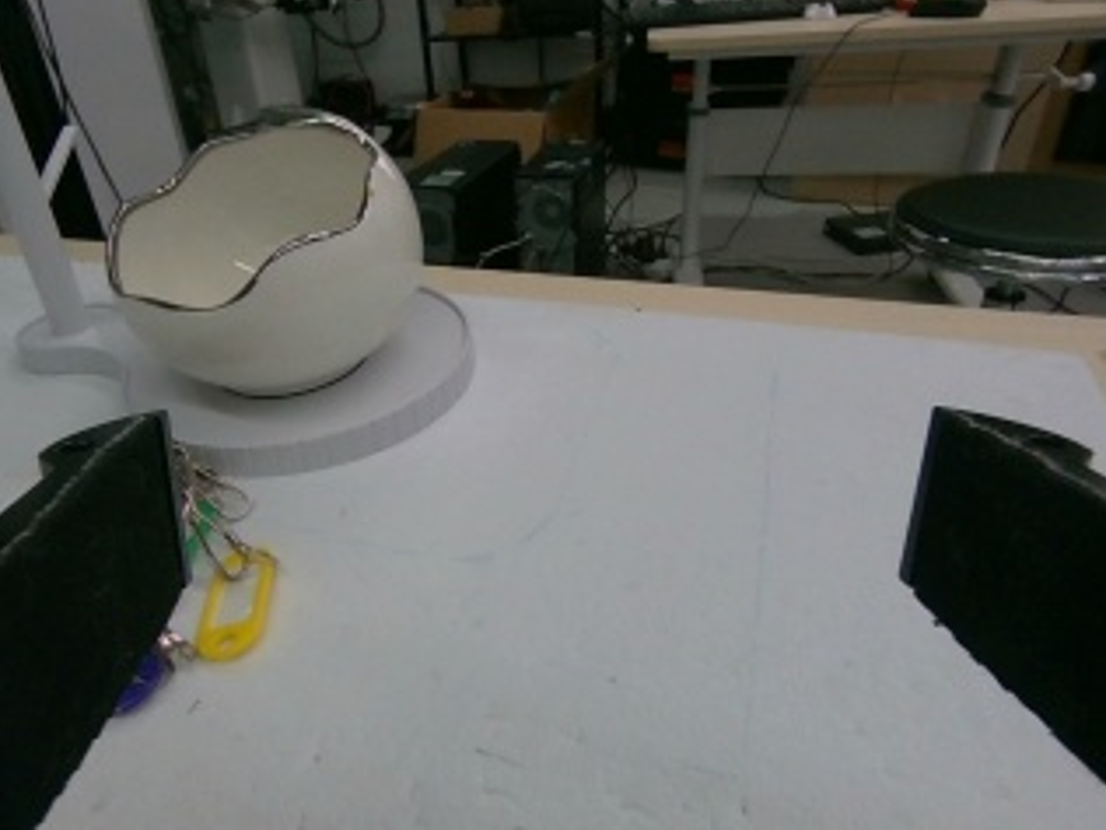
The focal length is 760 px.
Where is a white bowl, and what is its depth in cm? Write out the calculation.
Pixel: (306, 278)
Edges: (154, 353), (392, 168)
Apparent size = √((392 - 154)² + (353 - 168)²) = 301 px
Physical size ≈ 12.1 cm
Depth = focal length · physical size / apparent size = 760 · 12.1 / 301 = 30.6 cm
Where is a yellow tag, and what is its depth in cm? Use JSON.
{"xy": [229, 639], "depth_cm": 23.6}
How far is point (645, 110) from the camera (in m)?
2.656
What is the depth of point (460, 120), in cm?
243.2
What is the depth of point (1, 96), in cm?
35.4
